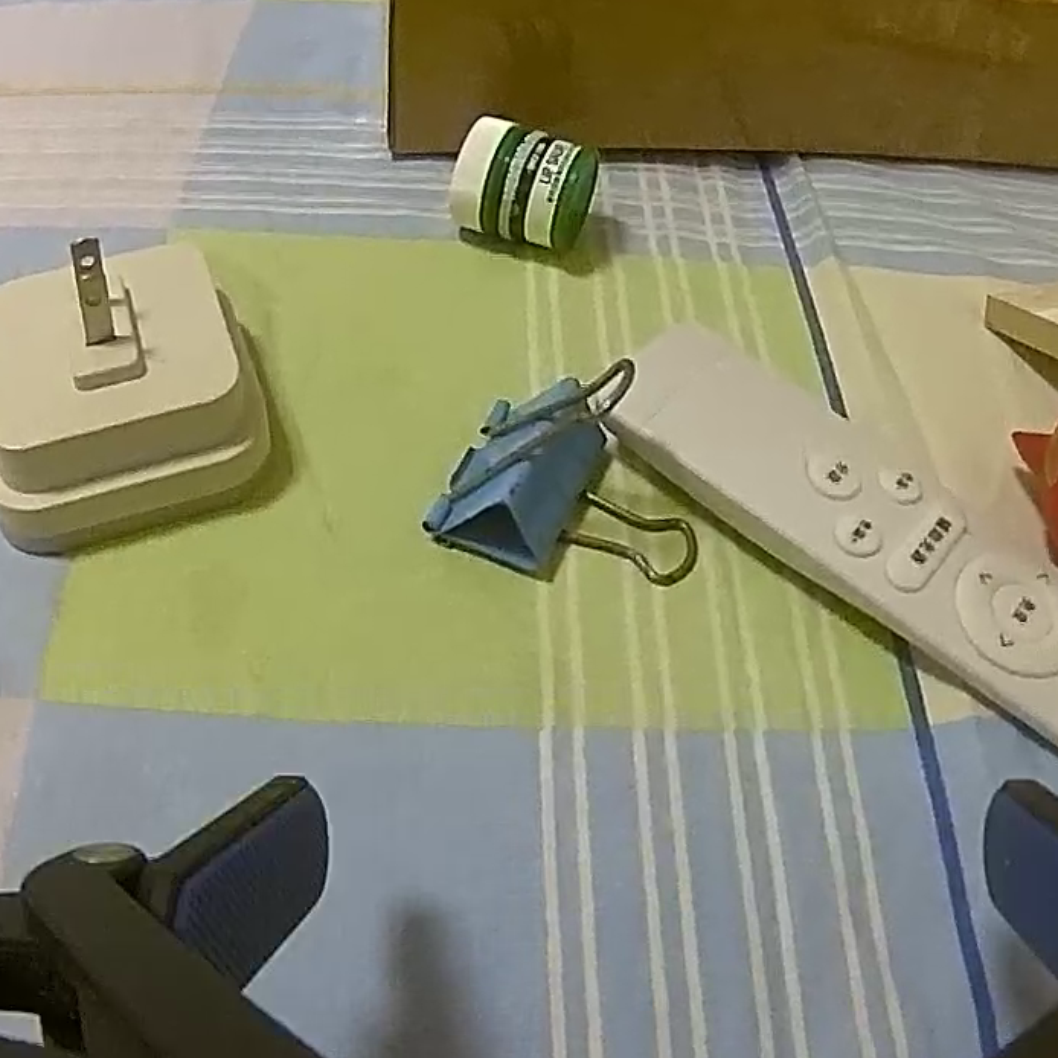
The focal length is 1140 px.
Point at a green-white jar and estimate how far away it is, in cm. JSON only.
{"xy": [526, 182], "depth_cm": 28.1}
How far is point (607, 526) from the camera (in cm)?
24.3
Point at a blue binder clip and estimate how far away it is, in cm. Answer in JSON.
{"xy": [538, 487], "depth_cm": 23.0}
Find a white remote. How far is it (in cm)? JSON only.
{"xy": [904, 555], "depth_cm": 22.9}
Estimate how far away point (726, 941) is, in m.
0.188
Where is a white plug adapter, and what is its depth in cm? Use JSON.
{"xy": [119, 395], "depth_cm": 20.9}
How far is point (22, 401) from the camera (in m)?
0.203
